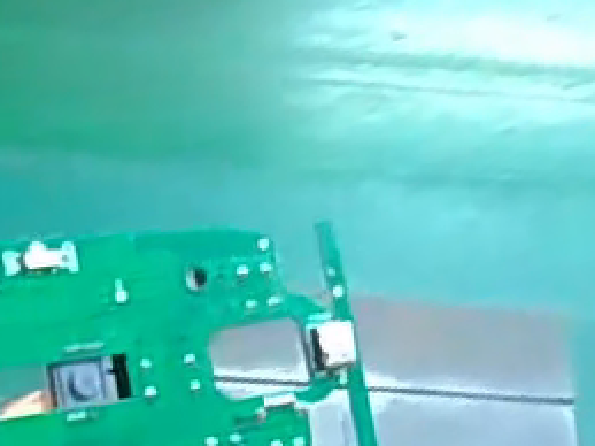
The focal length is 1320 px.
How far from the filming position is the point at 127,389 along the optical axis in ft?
0.776

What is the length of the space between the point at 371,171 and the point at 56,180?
105 millimetres

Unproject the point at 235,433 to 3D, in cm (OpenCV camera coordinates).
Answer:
(-1.1, 3.9, 24.4)

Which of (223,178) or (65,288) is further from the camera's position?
(223,178)

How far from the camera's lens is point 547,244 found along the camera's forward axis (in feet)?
1.380

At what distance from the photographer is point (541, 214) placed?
1.415 feet

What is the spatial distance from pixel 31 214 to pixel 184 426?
196mm

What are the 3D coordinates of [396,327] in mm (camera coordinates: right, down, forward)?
(29, 31, 390)

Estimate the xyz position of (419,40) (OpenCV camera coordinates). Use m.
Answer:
(0.046, -0.069, 0.500)

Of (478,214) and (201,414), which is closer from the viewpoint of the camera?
(201,414)

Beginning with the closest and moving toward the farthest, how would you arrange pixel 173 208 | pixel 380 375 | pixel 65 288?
1. pixel 65 288
2. pixel 380 375
3. pixel 173 208

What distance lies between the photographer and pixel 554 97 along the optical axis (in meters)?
0.482

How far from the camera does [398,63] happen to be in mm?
492

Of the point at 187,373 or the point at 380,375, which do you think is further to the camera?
the point at 380,375

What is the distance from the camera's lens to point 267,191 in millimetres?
433

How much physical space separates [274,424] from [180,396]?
2.0 centimetres

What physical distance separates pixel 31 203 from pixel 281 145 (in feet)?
0.287

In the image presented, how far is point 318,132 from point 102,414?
24.1cm

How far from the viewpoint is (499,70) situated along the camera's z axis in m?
0.492

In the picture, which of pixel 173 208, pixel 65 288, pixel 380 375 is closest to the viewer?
pixel 65 288

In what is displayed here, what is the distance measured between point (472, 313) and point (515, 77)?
4.92 inches

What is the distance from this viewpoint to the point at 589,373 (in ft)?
1.266

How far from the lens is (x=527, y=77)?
490 mm
